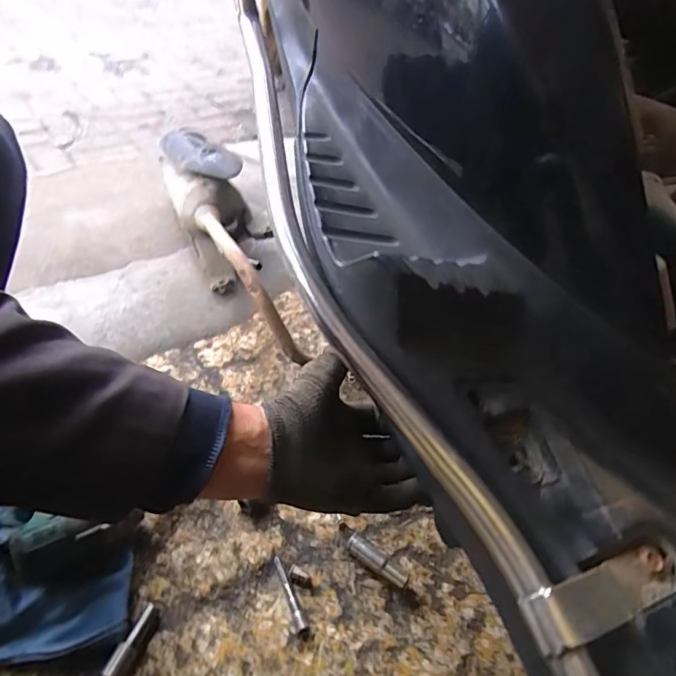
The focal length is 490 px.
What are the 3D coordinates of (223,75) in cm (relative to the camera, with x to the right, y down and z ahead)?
(-49.4, -113.2, 211.6)

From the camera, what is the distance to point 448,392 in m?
0.279

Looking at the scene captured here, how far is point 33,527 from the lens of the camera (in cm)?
49.2

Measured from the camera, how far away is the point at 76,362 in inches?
10.79

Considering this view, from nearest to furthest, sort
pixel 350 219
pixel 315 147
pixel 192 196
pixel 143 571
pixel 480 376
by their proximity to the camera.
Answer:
pixel 480 376 < pixel 350 219 < pixel 315 147 < pixel 143 571 < pixel 192 196

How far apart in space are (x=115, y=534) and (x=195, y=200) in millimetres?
573

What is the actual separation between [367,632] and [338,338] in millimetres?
389

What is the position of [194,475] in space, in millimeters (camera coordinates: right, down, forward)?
(-84, 81, 289)

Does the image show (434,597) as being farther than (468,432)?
Yes

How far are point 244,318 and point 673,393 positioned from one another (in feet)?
2.183

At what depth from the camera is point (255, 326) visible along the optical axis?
2.711 feet

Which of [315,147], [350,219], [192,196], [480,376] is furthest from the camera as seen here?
[192,196]

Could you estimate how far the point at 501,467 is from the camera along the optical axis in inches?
10.60

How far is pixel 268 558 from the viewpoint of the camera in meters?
0.561

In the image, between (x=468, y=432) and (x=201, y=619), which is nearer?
(x=468, y=432)

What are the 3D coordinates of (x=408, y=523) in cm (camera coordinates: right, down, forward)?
(8.7, 22.9, 60.5)

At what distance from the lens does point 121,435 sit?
0.273 m

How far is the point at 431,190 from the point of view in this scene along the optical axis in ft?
0.983

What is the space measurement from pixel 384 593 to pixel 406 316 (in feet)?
1.325

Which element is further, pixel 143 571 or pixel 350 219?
pixel 143 571

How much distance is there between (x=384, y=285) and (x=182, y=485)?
0.165m

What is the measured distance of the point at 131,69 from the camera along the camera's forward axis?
6.799 ft

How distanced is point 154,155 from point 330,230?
1448mm
